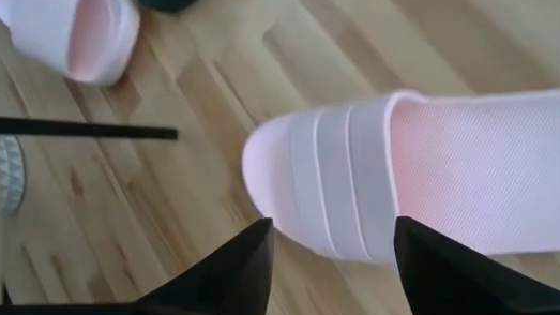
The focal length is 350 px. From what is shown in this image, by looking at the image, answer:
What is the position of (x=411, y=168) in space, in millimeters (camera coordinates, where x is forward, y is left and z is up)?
(228, -89, -8)

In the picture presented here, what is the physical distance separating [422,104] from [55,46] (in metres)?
0.344

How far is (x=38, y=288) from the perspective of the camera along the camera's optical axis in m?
0.481

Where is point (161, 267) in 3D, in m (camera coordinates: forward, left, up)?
(0.357, 0.120, -0.112)

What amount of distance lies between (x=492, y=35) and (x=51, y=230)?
51.8 cm

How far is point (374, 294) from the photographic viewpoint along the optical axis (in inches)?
9.60

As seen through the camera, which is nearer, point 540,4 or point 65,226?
point 540,4

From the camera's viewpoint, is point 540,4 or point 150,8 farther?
point 150,8

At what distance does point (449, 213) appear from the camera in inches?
8.51

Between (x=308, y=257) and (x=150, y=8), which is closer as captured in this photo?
(x=308, y=257)

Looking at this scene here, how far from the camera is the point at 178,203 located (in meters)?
0.341

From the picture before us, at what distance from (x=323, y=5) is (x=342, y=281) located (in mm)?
205

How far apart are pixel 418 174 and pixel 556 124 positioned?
82 mm

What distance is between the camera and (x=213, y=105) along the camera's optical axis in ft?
1.033

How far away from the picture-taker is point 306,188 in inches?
8.38

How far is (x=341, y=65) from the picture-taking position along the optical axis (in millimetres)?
252

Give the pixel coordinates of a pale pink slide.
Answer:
(459, 171)

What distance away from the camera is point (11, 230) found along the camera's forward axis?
516mm
